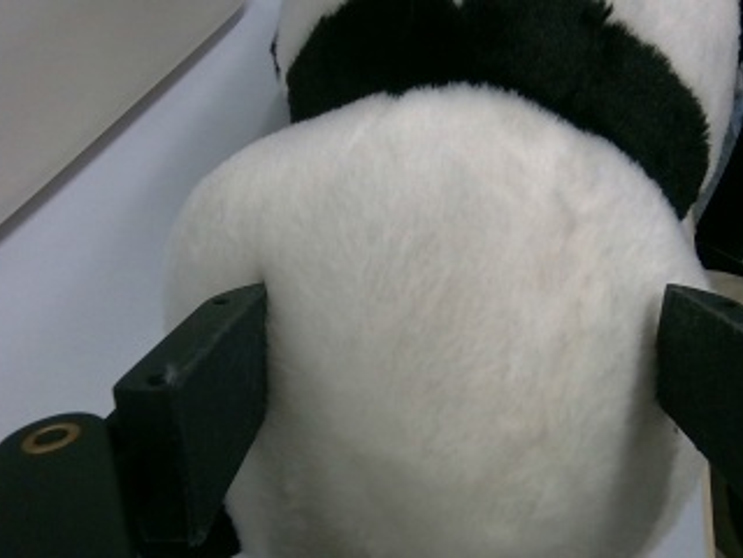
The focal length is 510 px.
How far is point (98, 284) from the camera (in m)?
0.198
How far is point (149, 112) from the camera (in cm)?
24.7
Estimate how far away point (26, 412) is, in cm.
17.2
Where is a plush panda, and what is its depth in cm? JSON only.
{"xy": [449, 219], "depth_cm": 8.8}
